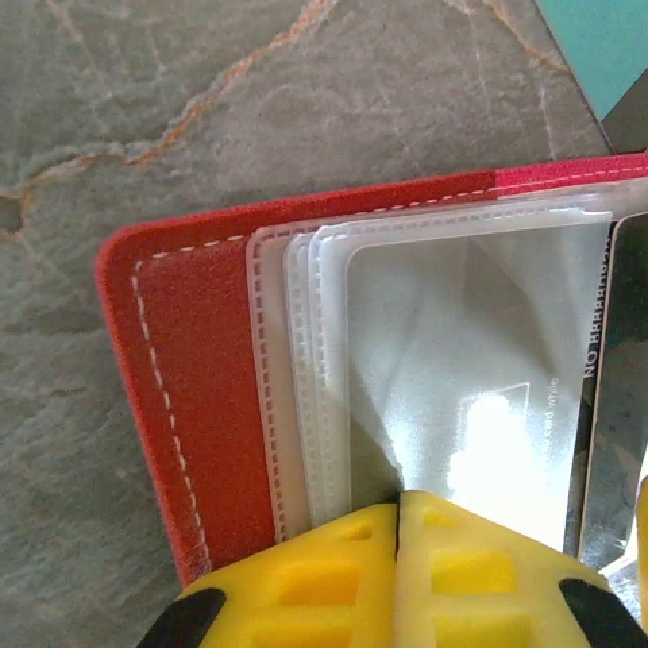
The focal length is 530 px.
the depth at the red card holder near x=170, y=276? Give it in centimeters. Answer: Looks like 6.7 centimetres.
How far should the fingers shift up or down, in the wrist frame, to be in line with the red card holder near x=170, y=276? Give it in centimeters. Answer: Roughly 4.8 centimetres up.
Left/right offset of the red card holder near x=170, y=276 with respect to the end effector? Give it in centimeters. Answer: 3.0 centimetres to the left, roughly.
